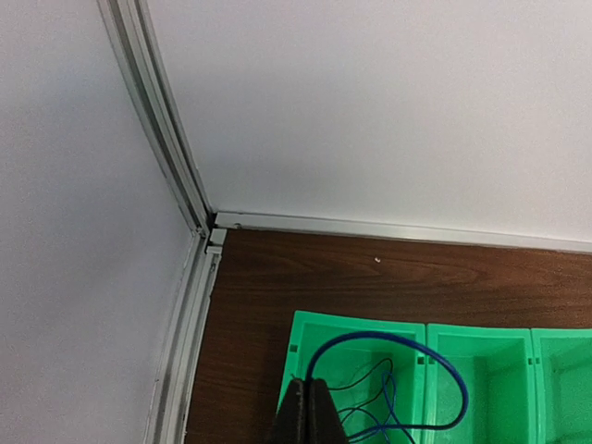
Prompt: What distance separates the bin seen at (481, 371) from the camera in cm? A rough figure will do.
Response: 30cm

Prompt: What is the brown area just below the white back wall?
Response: It is a dark brown surface with a wood-grain look.

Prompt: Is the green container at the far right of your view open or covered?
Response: Open at the top

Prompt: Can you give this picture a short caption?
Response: Gripper with a blue cable above green bins

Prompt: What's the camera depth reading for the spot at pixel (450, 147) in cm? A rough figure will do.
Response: 31cm

